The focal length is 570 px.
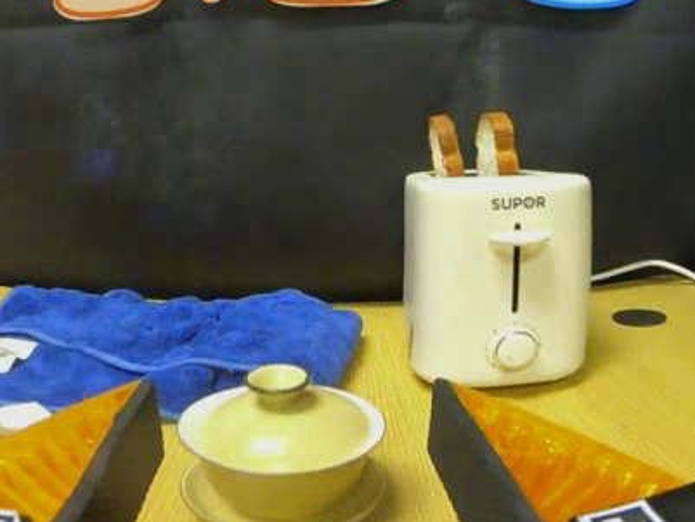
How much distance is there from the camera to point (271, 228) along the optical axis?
0.59m

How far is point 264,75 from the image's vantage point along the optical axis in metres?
0.52

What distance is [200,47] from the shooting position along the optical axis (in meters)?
0.51

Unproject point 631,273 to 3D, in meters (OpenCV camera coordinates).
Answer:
(0.349, 0.032, 0.624)

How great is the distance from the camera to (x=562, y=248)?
0.35 meters

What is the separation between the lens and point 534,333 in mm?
364

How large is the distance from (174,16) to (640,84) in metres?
0.52

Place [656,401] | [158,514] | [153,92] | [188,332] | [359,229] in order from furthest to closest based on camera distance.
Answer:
1. [359,229]
2. [153,92]
3. [188,332]
4. [656,401]
5. [158,514]

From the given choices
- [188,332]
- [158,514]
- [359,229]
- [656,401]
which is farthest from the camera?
[359,229]

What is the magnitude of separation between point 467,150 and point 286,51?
0.733 ft

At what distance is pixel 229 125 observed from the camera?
541 millimetres

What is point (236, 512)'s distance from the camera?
0.23 meters

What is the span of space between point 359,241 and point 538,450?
49.0 cm

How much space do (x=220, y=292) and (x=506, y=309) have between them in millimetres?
360

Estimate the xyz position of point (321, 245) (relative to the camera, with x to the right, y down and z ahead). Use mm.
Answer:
(-28, -19, 602)

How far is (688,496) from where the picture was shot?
0.08 m

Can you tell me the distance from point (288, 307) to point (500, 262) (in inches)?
7.66

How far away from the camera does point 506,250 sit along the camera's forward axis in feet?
1.16

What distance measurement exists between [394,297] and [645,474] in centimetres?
53.6

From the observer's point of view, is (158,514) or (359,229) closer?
(158,514)

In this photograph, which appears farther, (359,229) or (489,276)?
(359,229)

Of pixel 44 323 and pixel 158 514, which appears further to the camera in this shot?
pixel 44 323

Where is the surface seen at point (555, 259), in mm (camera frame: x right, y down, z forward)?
(139, 3, 354)
